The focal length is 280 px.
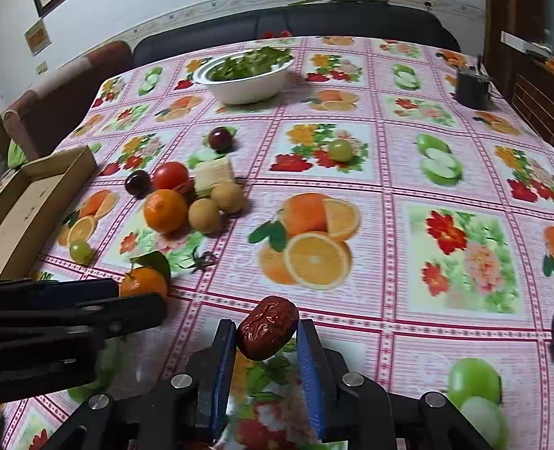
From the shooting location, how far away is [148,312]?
12.4 centimetres

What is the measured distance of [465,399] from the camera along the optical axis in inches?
4.13

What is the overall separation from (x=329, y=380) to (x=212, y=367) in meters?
0.037

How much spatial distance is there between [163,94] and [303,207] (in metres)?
0.415

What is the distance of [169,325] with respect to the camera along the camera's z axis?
0.539 feet

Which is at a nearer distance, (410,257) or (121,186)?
(410,257)

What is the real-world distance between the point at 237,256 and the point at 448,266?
0.497 feet

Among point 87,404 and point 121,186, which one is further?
point 121,186

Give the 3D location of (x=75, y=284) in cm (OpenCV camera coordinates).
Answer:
(-12.5, 3.4, 13.7)

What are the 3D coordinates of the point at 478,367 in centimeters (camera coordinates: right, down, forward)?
(12.1, 7.9, 11.6)

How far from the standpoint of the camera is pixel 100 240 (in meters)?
0.232

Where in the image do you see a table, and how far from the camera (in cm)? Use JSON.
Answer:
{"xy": [415, 170], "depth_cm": 23.9}

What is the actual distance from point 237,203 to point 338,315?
0.115m

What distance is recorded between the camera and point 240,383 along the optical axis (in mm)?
134

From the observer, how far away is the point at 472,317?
0.139 metres

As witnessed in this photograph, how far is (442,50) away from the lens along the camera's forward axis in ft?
1.410

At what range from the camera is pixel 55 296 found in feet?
0.403

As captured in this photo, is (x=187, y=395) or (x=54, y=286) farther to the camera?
(x=54, y=286)

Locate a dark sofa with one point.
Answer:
(347, 20)
